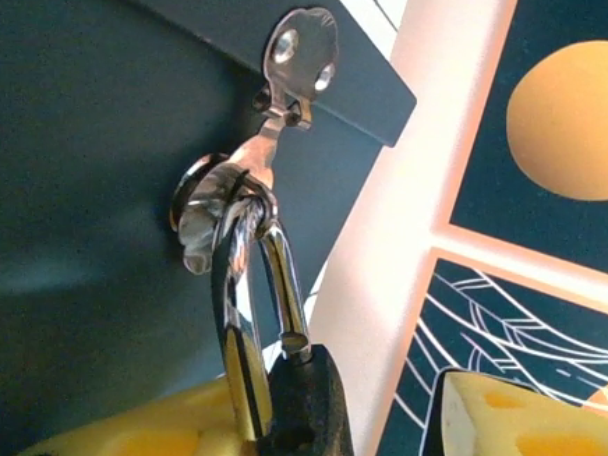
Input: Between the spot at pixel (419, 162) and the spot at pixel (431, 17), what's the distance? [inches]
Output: 6.5 in
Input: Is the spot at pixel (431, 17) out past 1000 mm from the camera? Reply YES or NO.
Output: NO
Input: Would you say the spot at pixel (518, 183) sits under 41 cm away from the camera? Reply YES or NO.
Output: NO
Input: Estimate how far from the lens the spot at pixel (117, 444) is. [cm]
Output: 7.0 cm
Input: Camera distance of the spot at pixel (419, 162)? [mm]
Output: 636 mm
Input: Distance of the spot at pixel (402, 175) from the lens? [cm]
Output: 64.4 cm
